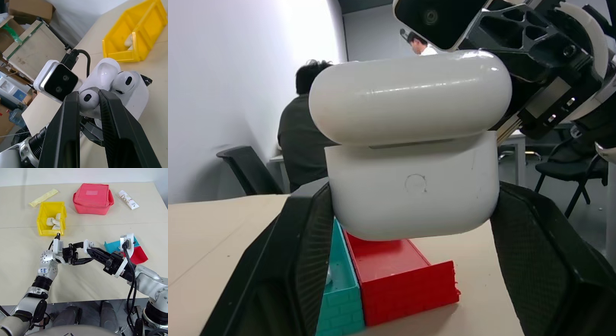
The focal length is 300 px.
> The case @ (410, 164) is how far from the camera?
about 85 mm
> Where along the depth axis is point (549, 203), counting from the camera?
about 76 mm
> How far is the case @ (410, 164) to point (576, 11)?
about 134 mm
> Which is nearest the camera out of point (482, 122) and point (592, 25)?
point (482, 122)
> the camera and point (576, 11) less than 300 mm apart?
yes
> How far into the scene is point (335, 284), counting from the camera?
about 285 mm
> What's the range from the camera to point (594, 314)?
about 60 mm
